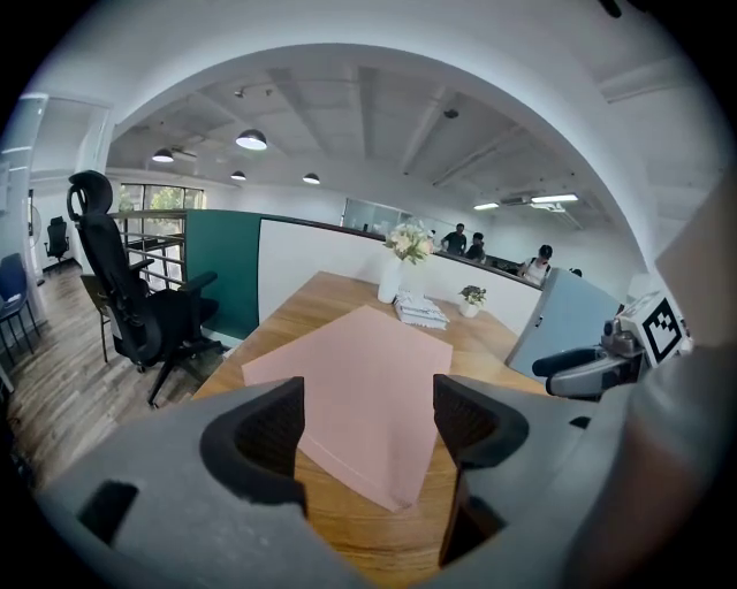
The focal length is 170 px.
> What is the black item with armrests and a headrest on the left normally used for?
Sitting on
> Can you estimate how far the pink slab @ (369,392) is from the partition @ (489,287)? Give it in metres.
0.981
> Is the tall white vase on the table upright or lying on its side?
The tall white vase is standing upright.
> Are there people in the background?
Yes, on the right.
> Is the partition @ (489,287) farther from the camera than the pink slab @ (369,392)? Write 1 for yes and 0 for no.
1
